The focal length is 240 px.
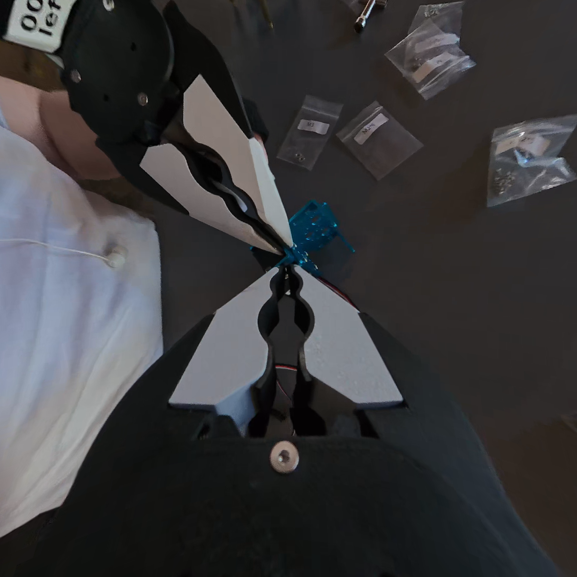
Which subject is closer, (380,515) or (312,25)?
(380,515)

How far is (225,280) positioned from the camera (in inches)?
9.28

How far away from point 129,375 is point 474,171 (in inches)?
12.93

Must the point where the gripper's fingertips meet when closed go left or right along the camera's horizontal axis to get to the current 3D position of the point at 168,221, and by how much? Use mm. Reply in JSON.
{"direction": "left", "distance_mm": 133}

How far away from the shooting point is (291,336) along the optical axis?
0.21m

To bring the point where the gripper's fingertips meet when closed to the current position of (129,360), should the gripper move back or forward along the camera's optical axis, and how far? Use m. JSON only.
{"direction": "forward", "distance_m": 0.064}

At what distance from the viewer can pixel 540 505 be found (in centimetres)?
14.0

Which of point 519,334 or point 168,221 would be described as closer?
point 519,334

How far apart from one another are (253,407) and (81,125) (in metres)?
0.35

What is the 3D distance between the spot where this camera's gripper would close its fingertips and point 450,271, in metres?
0.12

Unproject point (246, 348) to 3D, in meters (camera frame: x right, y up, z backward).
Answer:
(-0.014, -0.020, -0.080)

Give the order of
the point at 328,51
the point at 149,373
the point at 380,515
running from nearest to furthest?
the point at 380,515
the point at 149,373
the point at 328,51

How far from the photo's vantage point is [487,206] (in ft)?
0.57

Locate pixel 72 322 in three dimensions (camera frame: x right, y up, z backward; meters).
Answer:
(-0.169, -0.027, -0.189)

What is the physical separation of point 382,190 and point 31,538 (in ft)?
2.56

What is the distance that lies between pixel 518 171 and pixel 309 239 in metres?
0.15

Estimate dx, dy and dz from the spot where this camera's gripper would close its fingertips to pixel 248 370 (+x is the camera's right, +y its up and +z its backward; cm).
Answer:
(-1.0, -3.8, 8.0)

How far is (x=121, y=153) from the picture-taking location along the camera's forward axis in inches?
5.85

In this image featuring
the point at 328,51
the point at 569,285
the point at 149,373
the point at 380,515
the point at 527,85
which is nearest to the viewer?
the point at 380,515

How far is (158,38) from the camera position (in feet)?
0.40

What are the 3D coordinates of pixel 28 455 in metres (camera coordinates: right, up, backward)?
(-0.186, -0.119, -0.173)

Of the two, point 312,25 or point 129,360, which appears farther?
point 312,25

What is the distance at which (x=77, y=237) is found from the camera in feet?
0.69

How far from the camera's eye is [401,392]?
6.7 centimetres

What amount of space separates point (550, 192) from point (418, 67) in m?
0.14

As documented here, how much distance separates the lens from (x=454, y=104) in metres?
0.19

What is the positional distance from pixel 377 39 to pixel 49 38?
0.806 feet
